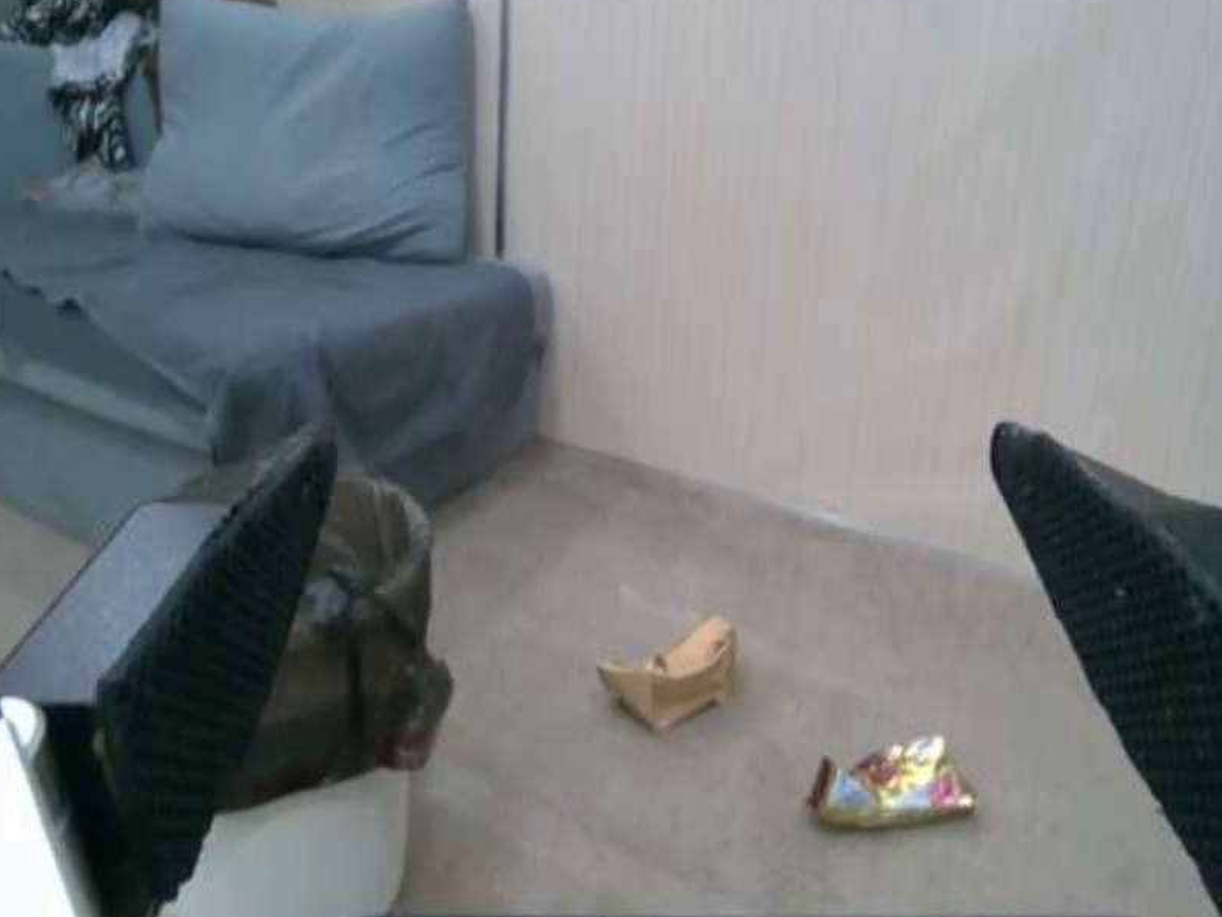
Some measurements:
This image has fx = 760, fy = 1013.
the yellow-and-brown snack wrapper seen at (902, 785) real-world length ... 170 millimetres.
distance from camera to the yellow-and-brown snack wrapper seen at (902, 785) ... 789 millimetres.
